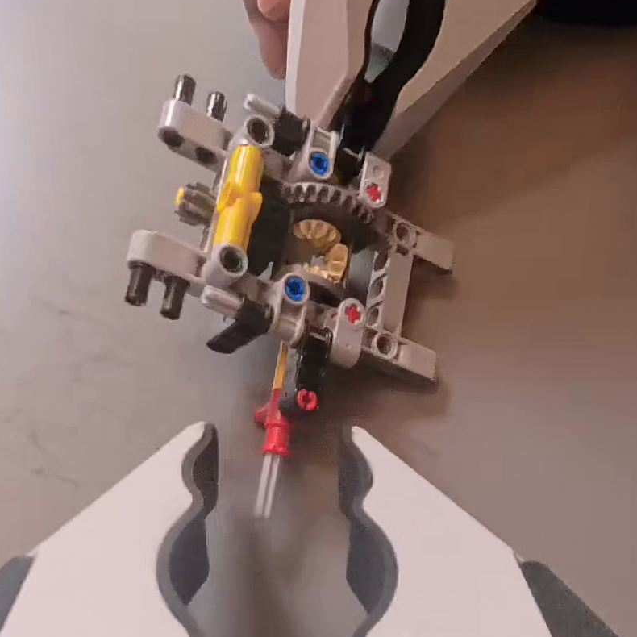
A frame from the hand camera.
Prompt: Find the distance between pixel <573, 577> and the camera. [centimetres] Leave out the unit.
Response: 16.9

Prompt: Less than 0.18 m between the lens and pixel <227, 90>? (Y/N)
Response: N.

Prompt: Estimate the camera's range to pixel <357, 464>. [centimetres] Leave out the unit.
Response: 11.8

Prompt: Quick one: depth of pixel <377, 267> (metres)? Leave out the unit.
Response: 0.187

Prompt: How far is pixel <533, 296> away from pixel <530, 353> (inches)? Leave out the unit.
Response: 0.8

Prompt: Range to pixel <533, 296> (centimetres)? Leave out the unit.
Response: 21.4

